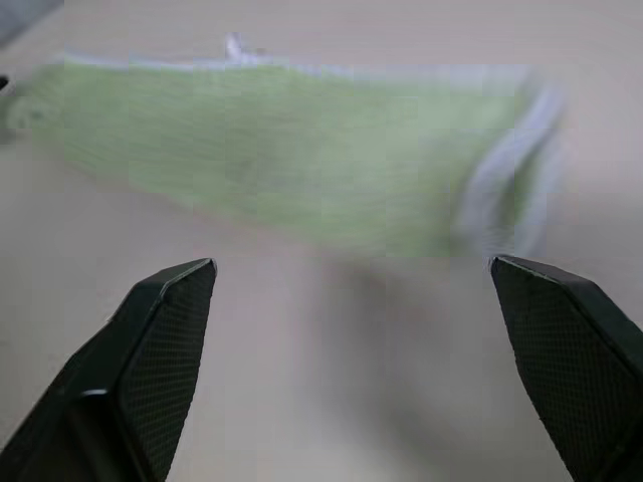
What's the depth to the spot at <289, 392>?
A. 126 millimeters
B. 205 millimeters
A

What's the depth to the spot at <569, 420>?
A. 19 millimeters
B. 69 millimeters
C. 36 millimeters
B

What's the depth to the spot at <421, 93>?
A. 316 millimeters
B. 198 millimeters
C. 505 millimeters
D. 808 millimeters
B

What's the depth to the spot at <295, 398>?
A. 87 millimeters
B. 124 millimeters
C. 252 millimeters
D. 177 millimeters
B

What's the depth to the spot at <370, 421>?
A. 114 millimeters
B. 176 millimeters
A

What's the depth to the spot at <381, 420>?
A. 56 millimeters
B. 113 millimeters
B

